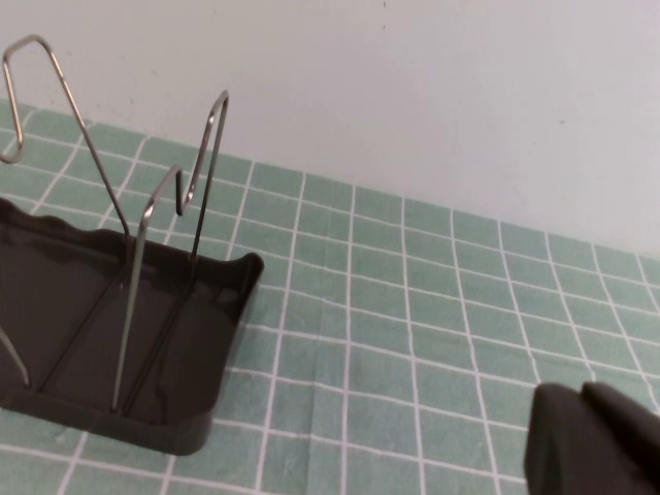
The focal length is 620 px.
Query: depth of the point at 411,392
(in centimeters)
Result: About 41.6 cm.
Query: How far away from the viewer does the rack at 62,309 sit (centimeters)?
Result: About 39.4 cm.
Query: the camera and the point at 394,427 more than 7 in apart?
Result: Yes.
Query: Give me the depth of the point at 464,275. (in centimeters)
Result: About 52.9 cm.
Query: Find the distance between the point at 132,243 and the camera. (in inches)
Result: About 17.2 in.
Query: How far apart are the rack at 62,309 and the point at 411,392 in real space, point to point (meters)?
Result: About 0.230 m.
